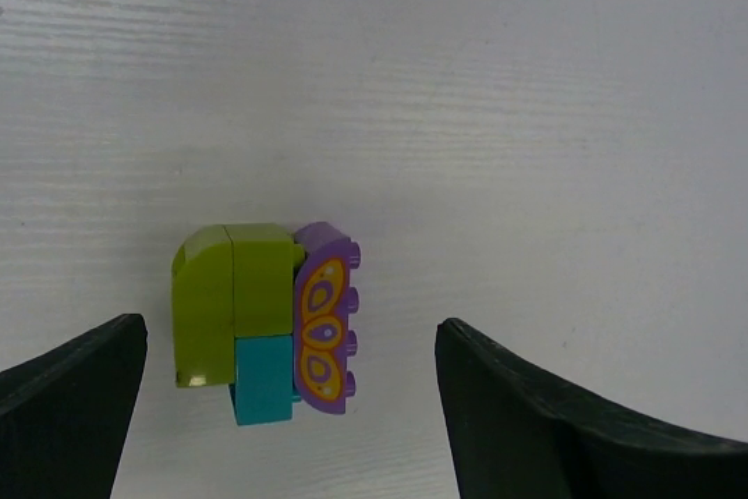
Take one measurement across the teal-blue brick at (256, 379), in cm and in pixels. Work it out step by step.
Physical size: about 1.8 cm
Edge pixels: (236, 379), (291, 379)
Apparent size = 291 - 236 = 55 px
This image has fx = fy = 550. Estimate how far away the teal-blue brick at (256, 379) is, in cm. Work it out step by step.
Distance = focal length * physical size / apparent size = 550 * 1.8 / 55 = 18.0 cm
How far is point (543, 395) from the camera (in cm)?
9.0
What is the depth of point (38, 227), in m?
0.181
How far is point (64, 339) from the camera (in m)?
0.191
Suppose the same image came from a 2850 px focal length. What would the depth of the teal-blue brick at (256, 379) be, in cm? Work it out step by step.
Distance = focal length * physical size / apparent size = 2850 * 1.8 / 55 = 93.3 cm
